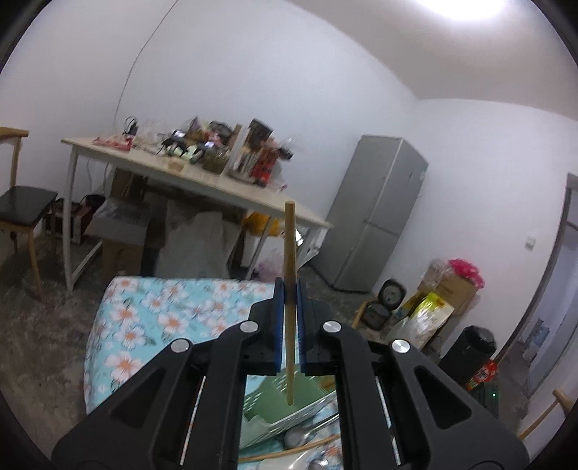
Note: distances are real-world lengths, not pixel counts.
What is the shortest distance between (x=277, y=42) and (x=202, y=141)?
4.510ft

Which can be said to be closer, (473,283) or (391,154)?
(473,283)

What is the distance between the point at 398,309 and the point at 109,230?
2434 millimetres

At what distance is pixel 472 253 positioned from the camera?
5.131ft

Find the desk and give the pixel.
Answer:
(242, 188)

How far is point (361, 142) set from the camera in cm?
232.7

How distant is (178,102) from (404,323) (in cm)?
253.6

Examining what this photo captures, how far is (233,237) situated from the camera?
1485 millimetres

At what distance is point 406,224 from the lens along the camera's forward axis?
7.672 feet

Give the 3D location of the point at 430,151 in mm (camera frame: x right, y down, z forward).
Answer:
(1712, -957, 2196)

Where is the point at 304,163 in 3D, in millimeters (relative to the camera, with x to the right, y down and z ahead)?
(150, -703, 2276)

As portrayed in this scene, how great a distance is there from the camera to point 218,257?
1424 mm

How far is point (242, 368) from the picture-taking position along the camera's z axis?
0.062 m

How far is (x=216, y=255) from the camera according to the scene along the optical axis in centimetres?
141.3

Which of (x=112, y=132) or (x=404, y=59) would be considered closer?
(x=112, y=132)

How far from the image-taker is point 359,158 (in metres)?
2.307

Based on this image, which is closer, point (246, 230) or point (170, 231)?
point (170, 231)

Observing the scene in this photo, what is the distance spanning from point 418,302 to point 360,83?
2.442 m
